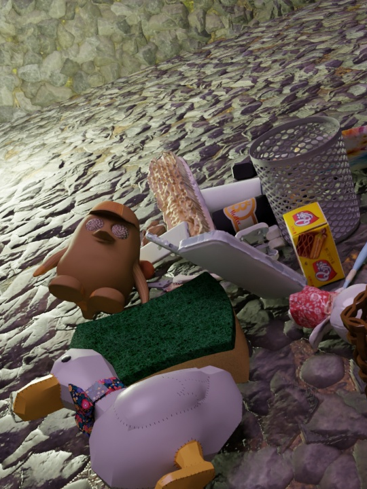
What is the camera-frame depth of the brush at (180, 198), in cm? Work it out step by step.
Opposite edges: (161, 154), (195, 236)
Real span parallel to the image plane ≈ 17.3 cm
Apparent span = √((195 − 161)² + (236 − 154)²) = 89 px
Focal length ≈ 620 px
Depth = focal length × real span ÷ apparent span = 620 × 17.3 ÷ 89 = 120.5 cm
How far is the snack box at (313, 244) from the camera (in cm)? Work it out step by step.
Opposite edges: (300, 206), (327, 283)
Real span parallel to the image plane ≈ 12.9 cm
Apparent span = √((327 − 300)² + (283 − 206)²) = 82 px
Depth = focal length × real span ÷ apparent span = 620 × 12.9 ÷ 82 = 97.5 cm
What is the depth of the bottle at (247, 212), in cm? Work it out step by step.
Opposite edges: (214, 227), (271, 208)
Real span parallel to the image plane ≈ 11.5 cm
Apparent span = √((271 − 214)² + (227 − 208)²) = 60 px
Depth = focal length × real span ÷ apparent span = 620 × 11.5 ÷ 60 = 118.8 cm
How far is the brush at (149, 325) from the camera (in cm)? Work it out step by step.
Opposite edges: (70, 346), (248, 346)
Real span parallel to the image plane ≈ 25.8 cm
Apparent span = 248 − 70 = 178 px
Depth = focal length × real span ÷ apparent span = 620 × 25.8 ÷ 178 = 89.9 cm
